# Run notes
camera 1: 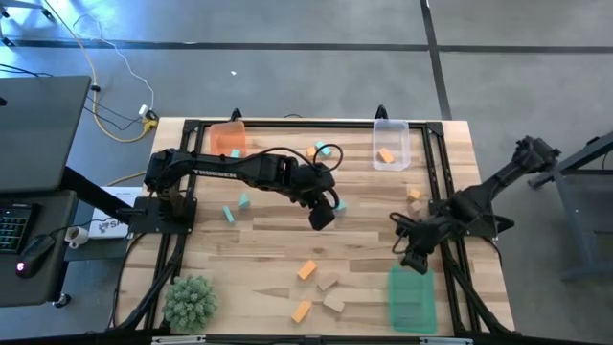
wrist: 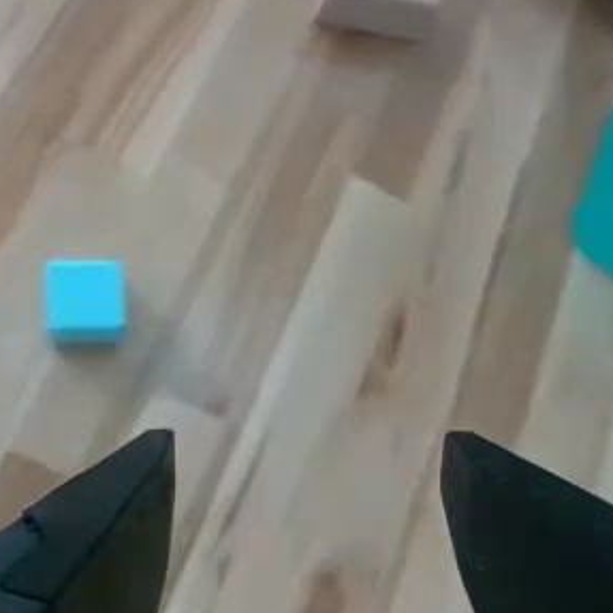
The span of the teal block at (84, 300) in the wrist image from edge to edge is 0.033 m.
